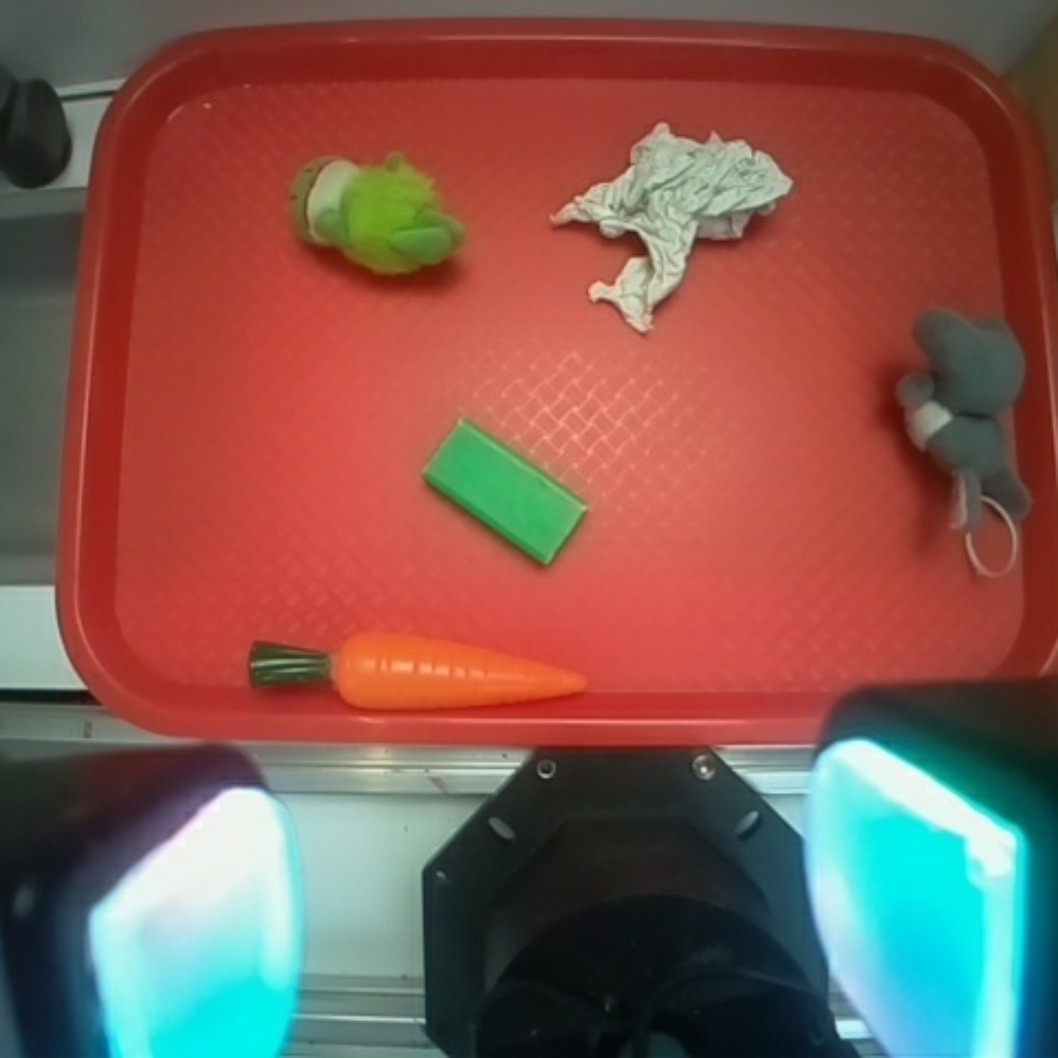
(1) Tell me the distance between the camera and the red tray. In centimeters, please.
Solution: The red tray sits about 30.0 cm away.
(2) How wide does the hand have to open to take the green block, in centimeters?
Solution: 2.9 cm wide.
(3) How distant is the grey-and-white plush mouse seen at x=964, y=413 from the toy carrot seen at x=426, y=671, in centimeters?
Solution: The distance is about 22.6 cm.
